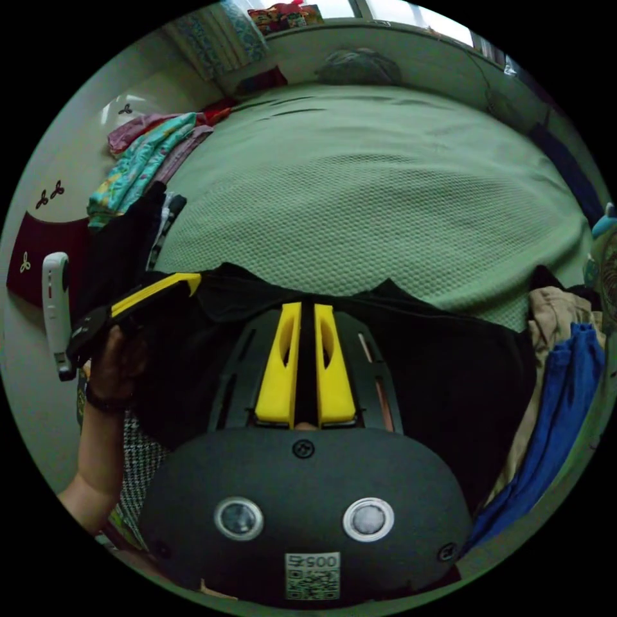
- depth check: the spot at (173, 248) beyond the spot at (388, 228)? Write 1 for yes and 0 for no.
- 1
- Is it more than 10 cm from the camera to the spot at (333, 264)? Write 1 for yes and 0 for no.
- 1
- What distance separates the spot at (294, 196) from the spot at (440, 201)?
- 23.6 cm
